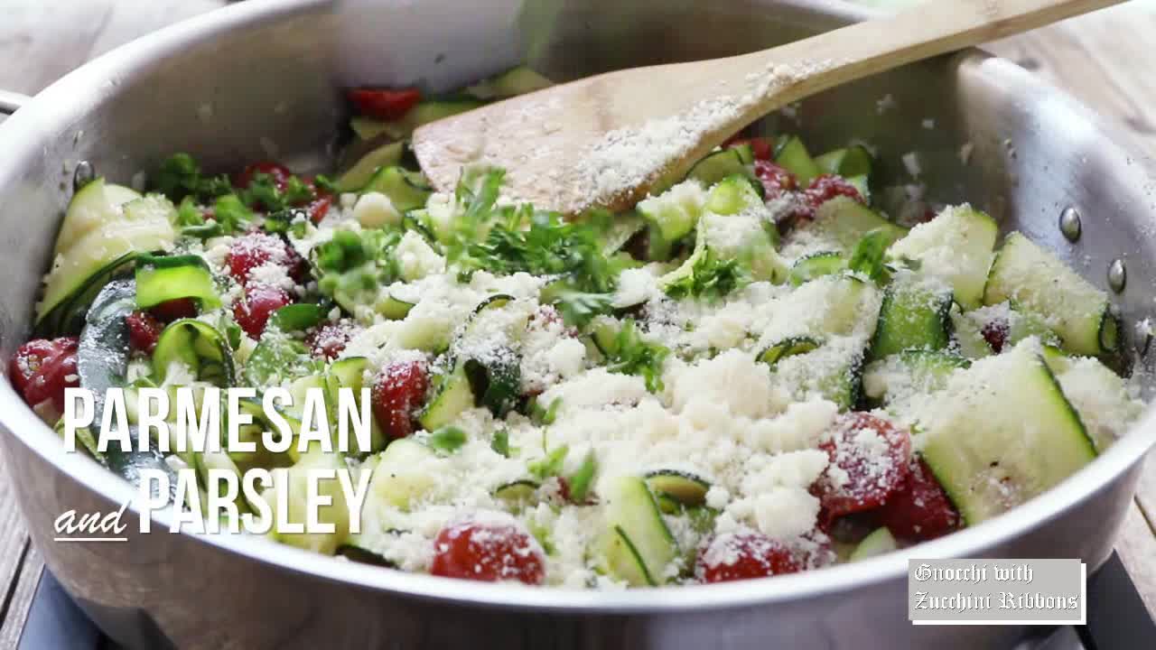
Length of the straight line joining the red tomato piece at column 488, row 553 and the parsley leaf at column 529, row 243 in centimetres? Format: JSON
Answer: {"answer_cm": 13.4}
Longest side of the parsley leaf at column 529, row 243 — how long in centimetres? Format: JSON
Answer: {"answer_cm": 5.2}
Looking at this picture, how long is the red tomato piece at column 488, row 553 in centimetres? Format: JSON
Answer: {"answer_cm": 2.5}
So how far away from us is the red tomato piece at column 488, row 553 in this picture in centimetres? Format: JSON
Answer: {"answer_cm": 39.8}
